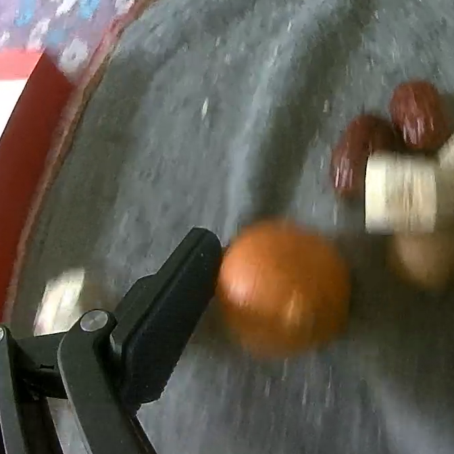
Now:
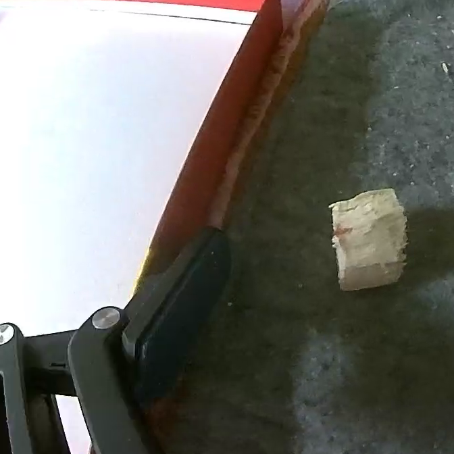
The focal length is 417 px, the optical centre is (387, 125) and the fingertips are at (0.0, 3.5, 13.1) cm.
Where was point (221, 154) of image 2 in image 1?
[3, 238]
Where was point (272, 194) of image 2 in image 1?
[41, 275]
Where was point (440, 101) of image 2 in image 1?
[192, 152]
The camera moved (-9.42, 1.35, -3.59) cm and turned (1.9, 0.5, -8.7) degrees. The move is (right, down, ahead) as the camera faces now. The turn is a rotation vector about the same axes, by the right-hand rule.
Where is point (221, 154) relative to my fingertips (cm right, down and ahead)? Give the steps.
Match in image 1: (3, 238)
Lens distortion: too large to triangulate
Depth by eye ≈ 13.7 cm
Right of the camera ≈ -5.8 cm
Down from the camera ≈ 1.0 cm
From the fingertips = (right, down, depth) - fingertips = (-5.8, 1.0, 13.7) - (0.0, 3.5, 13.1) = (-5.8, -2.5, 0.6) cm
Would the fingertips close on that exact spot? no
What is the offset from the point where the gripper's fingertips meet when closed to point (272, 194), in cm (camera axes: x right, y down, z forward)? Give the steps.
Match in image 1: (41, 275)
Lens distortion: too large to triangulate
Depth by eye ≈ 14.0 cm
Right of the camera ≈ -4.0 cm
Down from the camera ≈ 2.4 cm
From the fingertips = (right, down, depth) - fingertips = (-4.0, 2.4, 14.0) - (0.0, 3.5, 13.1) = (-4.0, -1.1, 0.9) cm
Would the fingertips close on that exact spot? maybe
